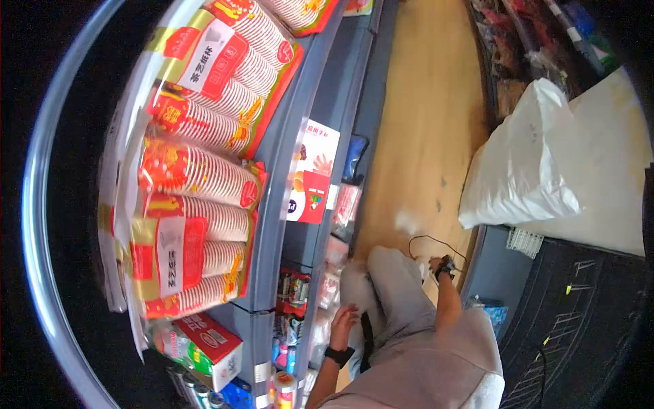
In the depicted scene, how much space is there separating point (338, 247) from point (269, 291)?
25.20 inches

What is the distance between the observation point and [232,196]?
0.220 meters

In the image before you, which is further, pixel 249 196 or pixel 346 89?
pixel 346 89

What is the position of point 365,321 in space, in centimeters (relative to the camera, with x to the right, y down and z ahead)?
(7.5, 32.7, 58.0)

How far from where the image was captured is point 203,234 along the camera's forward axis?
0.189 meters

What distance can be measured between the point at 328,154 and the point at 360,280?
43.9cm

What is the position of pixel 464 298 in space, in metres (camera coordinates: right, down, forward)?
(0.626, 0.420, 0.866)

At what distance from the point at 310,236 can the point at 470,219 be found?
790 millimetres

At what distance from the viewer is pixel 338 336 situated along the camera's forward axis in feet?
1.472

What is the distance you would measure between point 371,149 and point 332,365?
90.1 cm

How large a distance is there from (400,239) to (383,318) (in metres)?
0.563

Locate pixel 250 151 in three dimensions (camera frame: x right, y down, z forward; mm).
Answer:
(-134, -95, 279)

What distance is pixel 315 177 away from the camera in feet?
1.794

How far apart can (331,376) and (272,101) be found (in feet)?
1.880

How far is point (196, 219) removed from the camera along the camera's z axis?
0.178m

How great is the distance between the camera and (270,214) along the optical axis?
301 millimetres

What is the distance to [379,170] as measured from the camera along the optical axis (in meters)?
1.074

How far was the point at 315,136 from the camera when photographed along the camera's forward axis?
1.689 feet

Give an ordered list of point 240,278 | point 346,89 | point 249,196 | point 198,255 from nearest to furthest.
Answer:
point 198,255 < point 249,196 < point 240,278 < point 346,89

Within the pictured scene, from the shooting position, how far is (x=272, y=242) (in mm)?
311

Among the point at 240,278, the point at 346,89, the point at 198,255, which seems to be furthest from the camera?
the point at 346,89

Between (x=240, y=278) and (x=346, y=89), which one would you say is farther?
(x=346, y=89)
